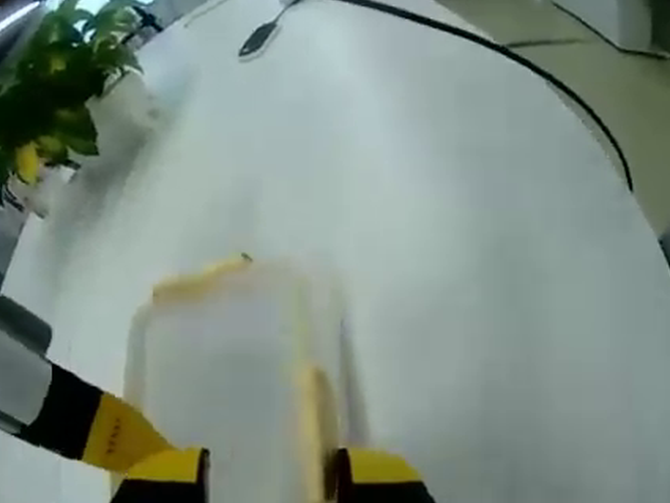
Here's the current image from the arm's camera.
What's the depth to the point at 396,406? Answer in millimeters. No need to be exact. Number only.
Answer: 161
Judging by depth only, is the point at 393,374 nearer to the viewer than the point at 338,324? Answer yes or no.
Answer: Yes
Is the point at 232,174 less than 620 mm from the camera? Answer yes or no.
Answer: Yes
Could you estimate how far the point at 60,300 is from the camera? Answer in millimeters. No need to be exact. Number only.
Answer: 354
